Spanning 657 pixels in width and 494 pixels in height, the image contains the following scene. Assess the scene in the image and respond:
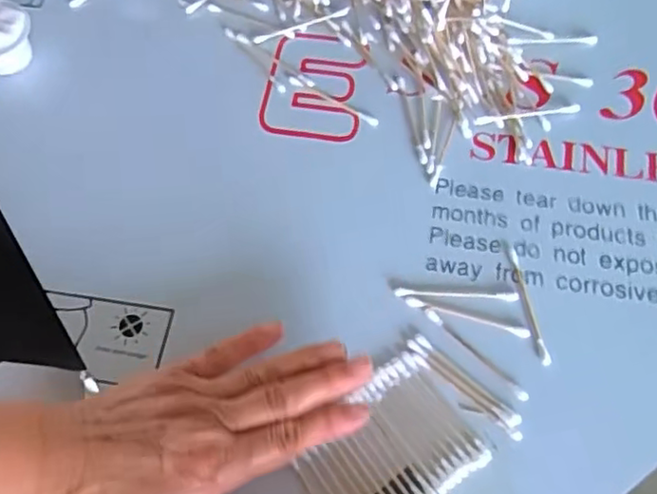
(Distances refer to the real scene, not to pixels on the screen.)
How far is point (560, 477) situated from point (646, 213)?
0.579ft

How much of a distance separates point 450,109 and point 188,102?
0.194 metres

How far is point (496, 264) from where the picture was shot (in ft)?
1.308

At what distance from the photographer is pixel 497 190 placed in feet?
1.380

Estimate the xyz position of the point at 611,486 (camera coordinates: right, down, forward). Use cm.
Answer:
(15.1, 12.7, 34.1)

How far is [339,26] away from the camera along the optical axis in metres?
0.476

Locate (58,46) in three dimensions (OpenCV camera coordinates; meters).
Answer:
(-0.209, -0.155, 0.496)

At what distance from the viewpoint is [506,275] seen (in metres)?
0.395

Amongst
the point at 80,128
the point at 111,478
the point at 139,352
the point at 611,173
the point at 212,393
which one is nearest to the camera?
the point at 111,478

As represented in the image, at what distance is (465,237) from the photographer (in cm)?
40.7

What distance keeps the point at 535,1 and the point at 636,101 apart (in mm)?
157

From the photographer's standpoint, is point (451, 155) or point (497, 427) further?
point (451, 155)

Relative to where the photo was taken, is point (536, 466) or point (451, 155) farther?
point (451, 155)

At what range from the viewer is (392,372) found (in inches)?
14.47

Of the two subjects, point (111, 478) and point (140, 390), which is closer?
point (111, 478)

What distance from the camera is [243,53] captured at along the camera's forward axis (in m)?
0.478

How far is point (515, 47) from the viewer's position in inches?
17.56

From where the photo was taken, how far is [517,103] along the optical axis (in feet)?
1.466

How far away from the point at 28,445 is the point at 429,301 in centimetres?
22.8

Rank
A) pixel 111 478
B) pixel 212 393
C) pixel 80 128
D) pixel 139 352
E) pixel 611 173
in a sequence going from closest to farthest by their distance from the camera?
pixel 111 478, pixel 212 393, pixel 139 352, pixel 611 173, pixel 80 128

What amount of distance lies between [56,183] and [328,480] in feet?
0.938

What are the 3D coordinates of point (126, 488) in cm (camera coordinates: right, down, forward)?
(-9.3, 11.2, 29.7)

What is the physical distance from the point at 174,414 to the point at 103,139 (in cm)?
25.1
